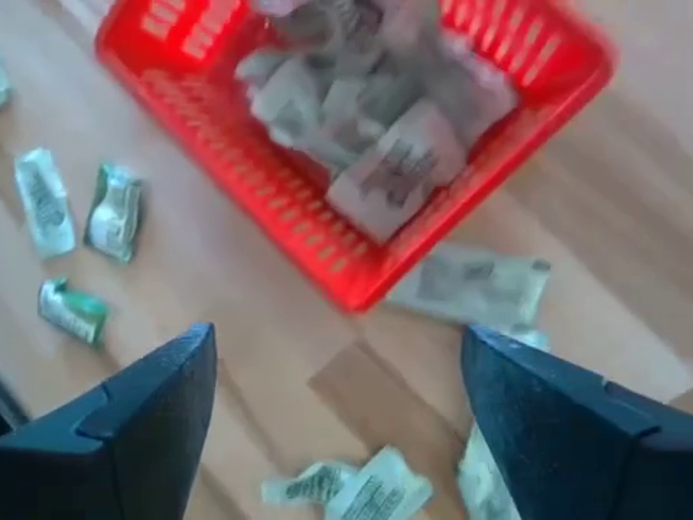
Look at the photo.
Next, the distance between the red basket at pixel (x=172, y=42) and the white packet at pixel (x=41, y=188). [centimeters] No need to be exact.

about 13 centimeters

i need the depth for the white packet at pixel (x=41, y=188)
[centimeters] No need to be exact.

about 28 centimeters

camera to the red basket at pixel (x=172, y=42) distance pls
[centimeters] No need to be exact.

about 21 centimeters

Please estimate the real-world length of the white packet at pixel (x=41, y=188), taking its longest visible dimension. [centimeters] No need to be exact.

about 6 centimeters

